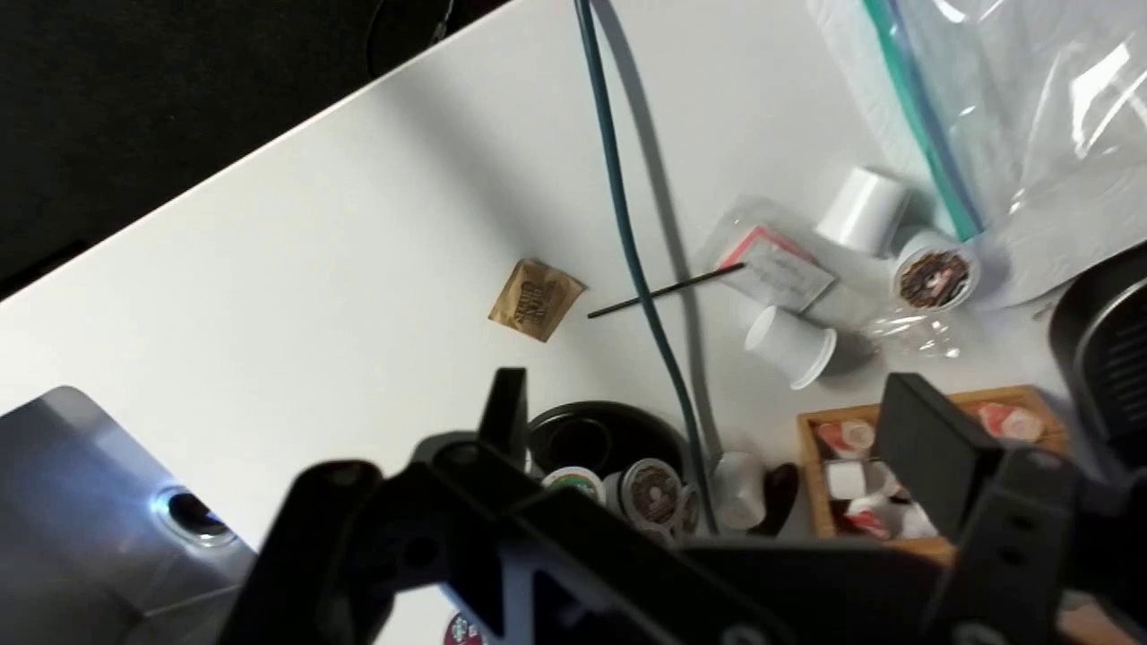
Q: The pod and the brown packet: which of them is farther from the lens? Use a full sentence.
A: When the pod and the brown packet are compared by camera distance, the farther is the brown packet.
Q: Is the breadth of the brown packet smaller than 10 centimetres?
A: Yep.
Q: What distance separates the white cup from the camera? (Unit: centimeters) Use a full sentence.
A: The z-distance from the camera to the white cup is 43.6 centimetres.
